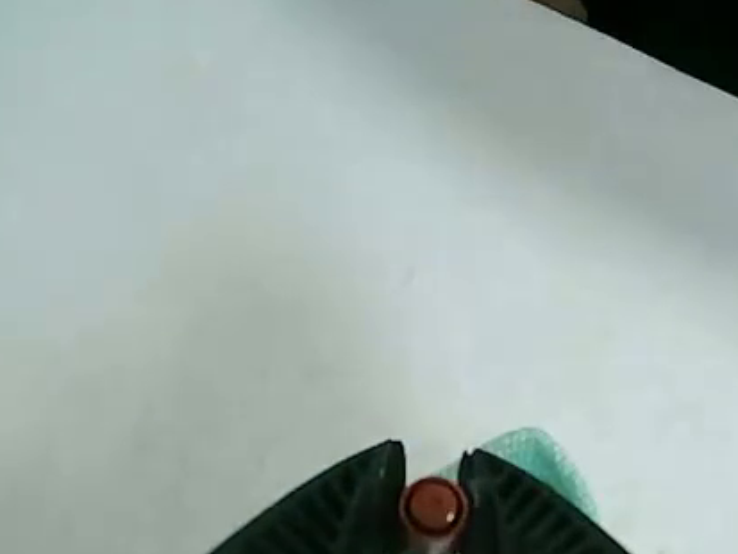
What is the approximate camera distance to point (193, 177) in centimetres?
41.9

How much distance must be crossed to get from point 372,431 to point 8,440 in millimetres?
156

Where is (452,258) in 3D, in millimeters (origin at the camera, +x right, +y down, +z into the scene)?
(40, -9, 383)

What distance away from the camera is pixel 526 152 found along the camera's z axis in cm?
40.4

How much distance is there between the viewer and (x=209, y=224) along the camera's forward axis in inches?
15.97

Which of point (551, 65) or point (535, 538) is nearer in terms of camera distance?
point (535, 538)

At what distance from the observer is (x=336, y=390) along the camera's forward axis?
0.358 meters

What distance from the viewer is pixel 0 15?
19.10 inches

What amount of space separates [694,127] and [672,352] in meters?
0.125

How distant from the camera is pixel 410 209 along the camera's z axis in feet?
1.302

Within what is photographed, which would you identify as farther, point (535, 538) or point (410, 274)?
point (410, 274)

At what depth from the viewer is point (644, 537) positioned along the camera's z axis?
0.316 metres

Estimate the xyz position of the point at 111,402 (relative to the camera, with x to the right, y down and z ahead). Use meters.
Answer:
(-0.112, 0.056, 0.367)

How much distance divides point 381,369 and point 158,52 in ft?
0.728

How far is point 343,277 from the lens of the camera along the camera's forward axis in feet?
1.259

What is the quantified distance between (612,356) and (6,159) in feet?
1.035

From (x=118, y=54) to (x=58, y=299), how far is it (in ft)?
0.479

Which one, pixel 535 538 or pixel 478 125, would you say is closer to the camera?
pixel 535 538

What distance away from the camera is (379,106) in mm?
426

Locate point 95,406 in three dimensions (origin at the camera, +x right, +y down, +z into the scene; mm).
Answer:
(-119, 57, 367)

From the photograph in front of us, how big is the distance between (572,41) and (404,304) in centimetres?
17.5
